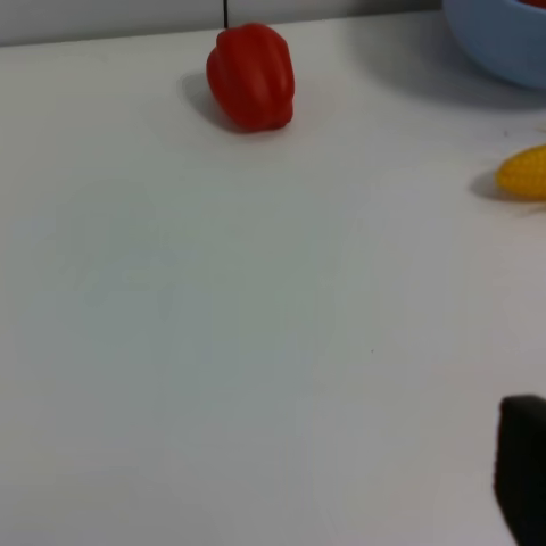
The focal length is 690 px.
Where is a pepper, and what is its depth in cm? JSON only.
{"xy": [250, 76], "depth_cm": 53.2}
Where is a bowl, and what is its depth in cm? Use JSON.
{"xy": [515, 39], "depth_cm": 50.3}
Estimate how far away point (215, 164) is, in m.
0.54
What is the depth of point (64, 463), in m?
0.38
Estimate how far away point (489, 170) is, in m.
0.52
